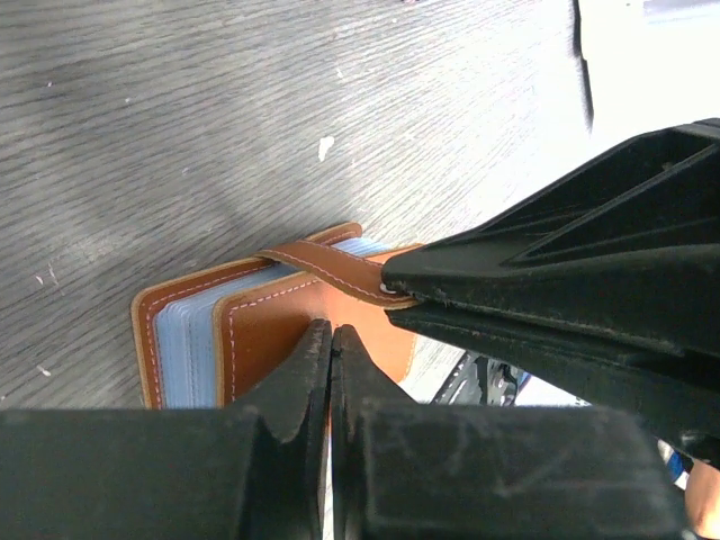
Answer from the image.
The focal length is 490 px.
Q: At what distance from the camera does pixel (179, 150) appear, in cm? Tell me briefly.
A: Roughly 12.8 cm from the viewpoint.
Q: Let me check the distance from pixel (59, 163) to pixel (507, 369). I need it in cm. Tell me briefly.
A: Roughly 38.0 cm in a straight line.
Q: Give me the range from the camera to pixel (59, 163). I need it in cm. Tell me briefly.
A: Somewhere near 10.3 cm.
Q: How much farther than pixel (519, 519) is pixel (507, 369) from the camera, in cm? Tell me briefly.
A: Something like 38.5 cm.
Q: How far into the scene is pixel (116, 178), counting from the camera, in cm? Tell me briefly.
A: Looks like 11.5 cm.
